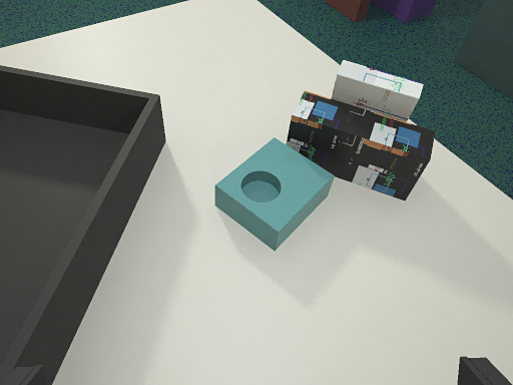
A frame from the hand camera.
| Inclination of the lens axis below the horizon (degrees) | 52° |
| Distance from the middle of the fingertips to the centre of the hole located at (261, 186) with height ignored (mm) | 175 mm |
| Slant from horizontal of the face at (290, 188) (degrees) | 0° |
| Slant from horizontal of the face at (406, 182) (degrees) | 90° |
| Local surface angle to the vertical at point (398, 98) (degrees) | 11° |
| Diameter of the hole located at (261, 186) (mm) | 32 mm |
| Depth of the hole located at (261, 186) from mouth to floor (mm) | 13 mm |
